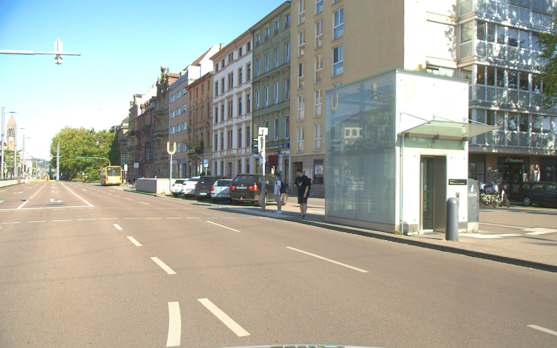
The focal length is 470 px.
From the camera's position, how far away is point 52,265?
26.2ft

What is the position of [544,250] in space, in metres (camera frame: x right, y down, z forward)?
(5.50, 1.59, 9.85)

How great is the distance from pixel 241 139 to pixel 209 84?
45.8ft

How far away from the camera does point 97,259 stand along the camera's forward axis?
8.49 metres

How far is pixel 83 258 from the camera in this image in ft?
28.4

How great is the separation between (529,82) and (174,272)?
32.1m

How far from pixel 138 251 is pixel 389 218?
22.2 feet

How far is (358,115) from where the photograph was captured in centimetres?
1401

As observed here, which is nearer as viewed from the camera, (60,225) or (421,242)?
(421,242)

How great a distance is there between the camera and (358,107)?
14.0m

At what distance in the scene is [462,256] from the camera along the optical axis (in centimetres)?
951

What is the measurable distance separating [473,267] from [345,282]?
2.82 meters

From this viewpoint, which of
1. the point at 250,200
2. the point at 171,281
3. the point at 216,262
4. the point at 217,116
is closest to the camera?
the point at 171,281

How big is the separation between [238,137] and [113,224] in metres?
42.0

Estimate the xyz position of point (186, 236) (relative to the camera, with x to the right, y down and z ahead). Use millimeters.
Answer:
(-2415, 1549, 11648)

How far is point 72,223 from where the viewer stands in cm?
1424

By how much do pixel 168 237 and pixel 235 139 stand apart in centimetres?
4514

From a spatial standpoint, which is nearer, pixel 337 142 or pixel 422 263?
pixel 422 263

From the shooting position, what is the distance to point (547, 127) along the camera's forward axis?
1326 inches

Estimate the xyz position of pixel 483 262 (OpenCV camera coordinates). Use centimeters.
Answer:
(379, 165, 885)

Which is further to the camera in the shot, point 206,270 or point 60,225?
point 60,225

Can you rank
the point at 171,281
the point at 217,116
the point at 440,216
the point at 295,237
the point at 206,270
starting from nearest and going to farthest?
the point at 171,281 → the point at 206,270 → the point at 295,237 → the point at 440,216 → the point at 217,116

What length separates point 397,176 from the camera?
12459mm
